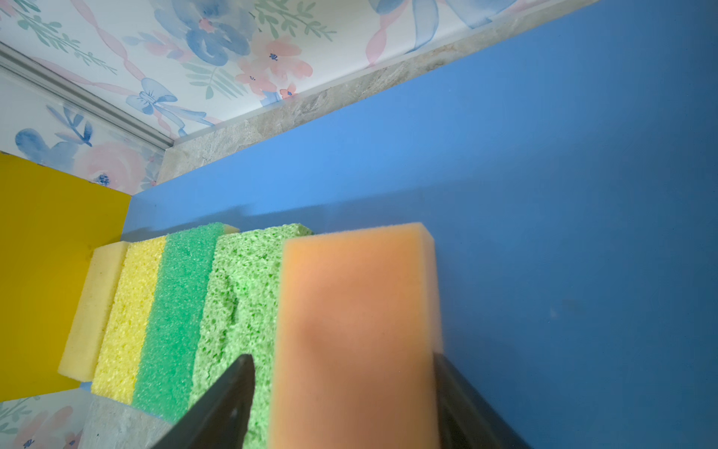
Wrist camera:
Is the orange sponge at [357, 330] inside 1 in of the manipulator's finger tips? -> yes
